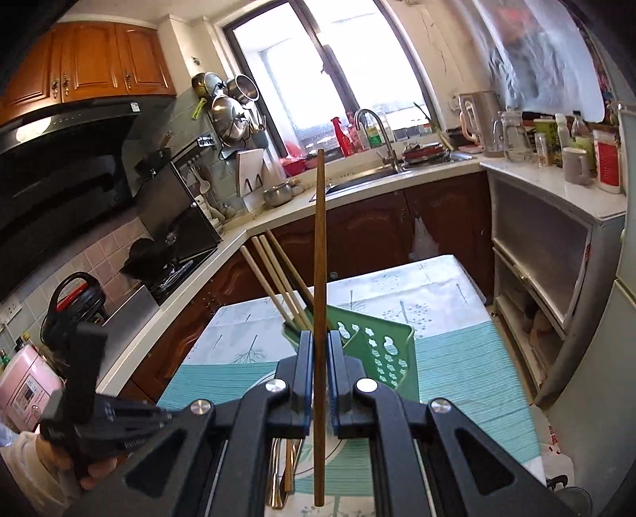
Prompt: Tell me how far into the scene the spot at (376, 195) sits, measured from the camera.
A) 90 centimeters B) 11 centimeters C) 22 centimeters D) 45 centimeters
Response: A) 90 centimeters

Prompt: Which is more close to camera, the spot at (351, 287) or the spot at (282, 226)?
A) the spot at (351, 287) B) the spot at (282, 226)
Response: A) the spot at (351, 287)

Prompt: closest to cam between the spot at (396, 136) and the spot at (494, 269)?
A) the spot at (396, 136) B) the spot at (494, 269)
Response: B) the spot at (494, 269)

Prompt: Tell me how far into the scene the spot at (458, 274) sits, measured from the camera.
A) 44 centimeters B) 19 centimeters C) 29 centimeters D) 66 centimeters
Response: A) 44 centimeters

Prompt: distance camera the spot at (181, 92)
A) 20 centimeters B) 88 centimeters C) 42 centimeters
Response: B) 88 centimeters

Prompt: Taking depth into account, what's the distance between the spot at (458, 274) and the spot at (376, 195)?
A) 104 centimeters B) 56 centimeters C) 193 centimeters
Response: B) 56 centimeters

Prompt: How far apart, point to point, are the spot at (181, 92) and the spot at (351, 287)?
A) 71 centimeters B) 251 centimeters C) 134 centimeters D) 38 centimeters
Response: C) 134 centimeters

